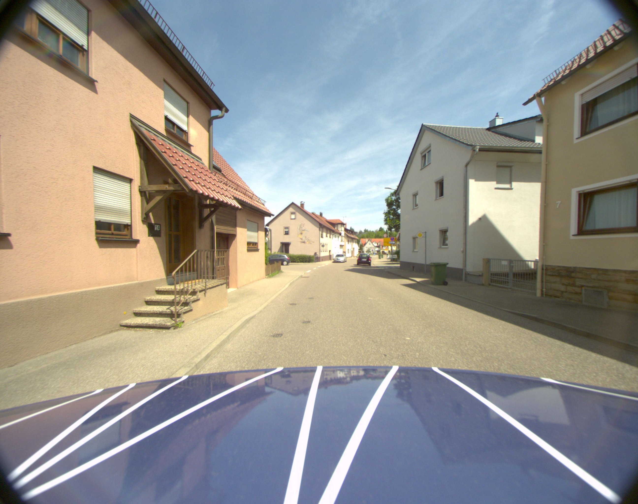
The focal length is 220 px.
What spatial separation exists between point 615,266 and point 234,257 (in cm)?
1137

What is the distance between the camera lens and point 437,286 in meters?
10.4

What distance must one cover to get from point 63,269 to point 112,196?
4.91 ft

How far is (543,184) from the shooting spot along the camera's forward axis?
738 centimetres

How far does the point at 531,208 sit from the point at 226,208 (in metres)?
14.3

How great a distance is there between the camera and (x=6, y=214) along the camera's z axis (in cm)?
281

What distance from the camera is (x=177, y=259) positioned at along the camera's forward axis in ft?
19.8

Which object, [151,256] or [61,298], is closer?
[61,298]

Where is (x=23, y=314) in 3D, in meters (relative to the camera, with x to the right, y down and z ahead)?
(-3.86, 0.78, 2.91)

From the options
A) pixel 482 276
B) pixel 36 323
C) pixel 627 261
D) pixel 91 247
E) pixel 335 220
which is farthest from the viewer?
pixel 335 220

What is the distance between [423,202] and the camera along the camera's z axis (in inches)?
604

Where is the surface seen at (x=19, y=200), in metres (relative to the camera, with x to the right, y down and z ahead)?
(-3.92, -0.70, 2.91)

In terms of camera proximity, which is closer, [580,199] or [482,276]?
[580,199]

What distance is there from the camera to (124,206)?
4349mm

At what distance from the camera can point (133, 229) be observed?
14.6ft

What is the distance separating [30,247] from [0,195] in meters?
0.69

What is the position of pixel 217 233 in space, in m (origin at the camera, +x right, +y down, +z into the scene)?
(-3.50, -0.71, 7.60)

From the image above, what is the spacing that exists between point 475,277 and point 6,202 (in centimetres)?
1379

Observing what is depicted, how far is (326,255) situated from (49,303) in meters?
39.0

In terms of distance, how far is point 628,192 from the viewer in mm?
5521

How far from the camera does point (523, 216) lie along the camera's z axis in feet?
37.2

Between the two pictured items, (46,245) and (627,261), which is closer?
(46,245)

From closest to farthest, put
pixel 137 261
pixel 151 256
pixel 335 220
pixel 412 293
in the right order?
pixel 137 261
pixel 151 256
pixel 412 293
pixel 335 220
